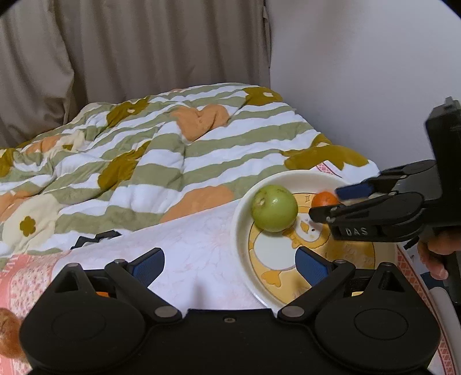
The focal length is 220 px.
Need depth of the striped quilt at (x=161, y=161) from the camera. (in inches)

~22.7 inches.

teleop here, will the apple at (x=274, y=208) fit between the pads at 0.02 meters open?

No.

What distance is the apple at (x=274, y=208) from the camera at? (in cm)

~22.5 centimeters.

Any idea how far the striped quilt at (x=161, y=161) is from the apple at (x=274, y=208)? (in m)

~0.440 meters.

